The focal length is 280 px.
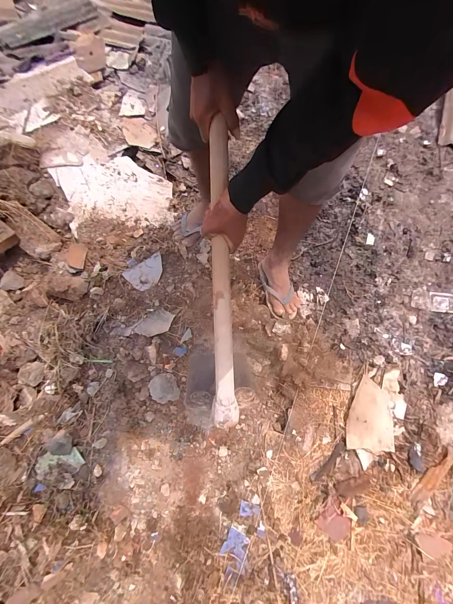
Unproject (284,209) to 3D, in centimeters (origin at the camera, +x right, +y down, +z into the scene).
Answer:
(18.3, -29.2, 87.6)

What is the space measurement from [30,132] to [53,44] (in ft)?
3.030

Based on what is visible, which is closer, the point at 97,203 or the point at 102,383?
the point at 102,383

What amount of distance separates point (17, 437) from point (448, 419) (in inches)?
51.11

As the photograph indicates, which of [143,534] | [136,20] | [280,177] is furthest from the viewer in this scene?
[136,20]

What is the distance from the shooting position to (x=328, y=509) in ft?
2.649

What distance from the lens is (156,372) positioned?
927mm

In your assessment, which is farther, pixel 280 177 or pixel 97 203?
pixel 97 203

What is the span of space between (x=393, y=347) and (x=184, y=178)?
1.054 meters

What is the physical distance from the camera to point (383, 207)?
3.905ft

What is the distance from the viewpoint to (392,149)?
129.3cm

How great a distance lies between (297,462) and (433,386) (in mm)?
531

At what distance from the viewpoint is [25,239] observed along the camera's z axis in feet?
2.949

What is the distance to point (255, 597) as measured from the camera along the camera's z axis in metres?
0.747

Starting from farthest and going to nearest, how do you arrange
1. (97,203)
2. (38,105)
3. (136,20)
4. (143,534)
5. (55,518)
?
1. (136,20)
2. (38,105)
3. (97,203)
4. (143,534)
5. (55,518)

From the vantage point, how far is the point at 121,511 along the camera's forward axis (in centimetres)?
82.7

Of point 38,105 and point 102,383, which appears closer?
point 102,383

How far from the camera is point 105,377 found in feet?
2.935

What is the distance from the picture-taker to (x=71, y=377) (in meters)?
0.849

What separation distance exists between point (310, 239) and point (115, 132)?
94.2 cm

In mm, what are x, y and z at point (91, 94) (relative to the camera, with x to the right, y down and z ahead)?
(-608, -935, 1240)

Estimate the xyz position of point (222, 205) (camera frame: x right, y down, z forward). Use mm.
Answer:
(-7, -171, 488)

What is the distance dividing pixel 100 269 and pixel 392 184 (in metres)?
1.264
